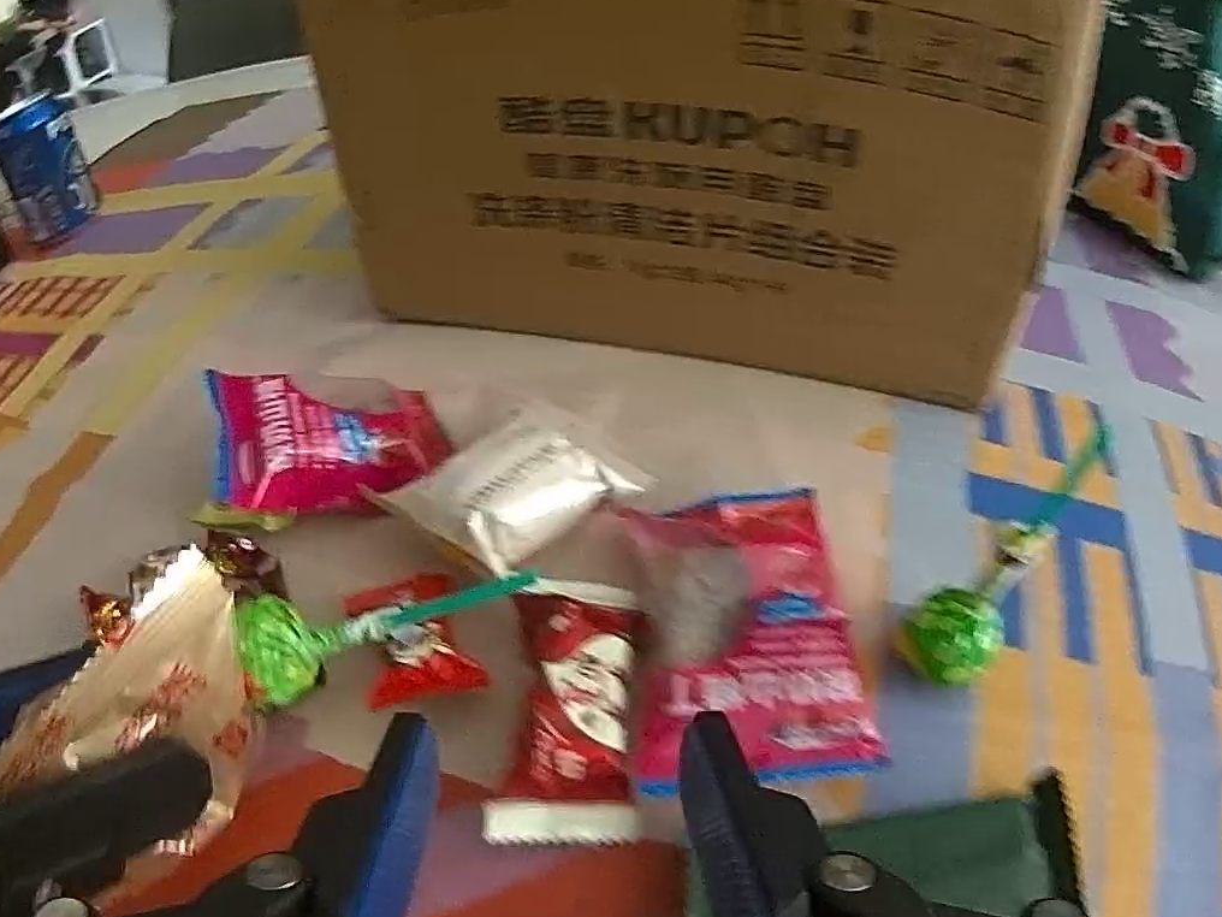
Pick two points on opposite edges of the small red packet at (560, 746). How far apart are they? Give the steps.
True size ≈ 5.8 cm
Edge pixels: (560, 842), (561, 583)
Apparent size = sqrt((561 - 560)^2 + (842 - 583)^2) = 259 px
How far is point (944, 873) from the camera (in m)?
0.13
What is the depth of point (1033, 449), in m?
0.21
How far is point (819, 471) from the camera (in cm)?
21.2
